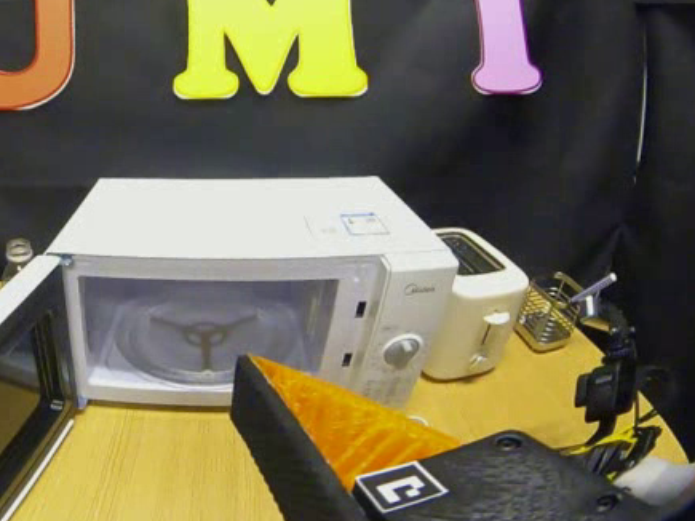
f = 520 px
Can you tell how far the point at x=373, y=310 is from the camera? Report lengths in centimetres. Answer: approx. 49.3 cm
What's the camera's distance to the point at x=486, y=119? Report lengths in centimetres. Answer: approx. 91.2 cm
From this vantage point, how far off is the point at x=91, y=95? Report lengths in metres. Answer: approx. 0.687 m
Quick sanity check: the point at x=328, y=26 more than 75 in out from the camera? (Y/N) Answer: N
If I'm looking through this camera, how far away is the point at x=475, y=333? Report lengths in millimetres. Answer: approx. 617 mm
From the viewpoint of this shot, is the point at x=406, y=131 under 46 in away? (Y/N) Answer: Y
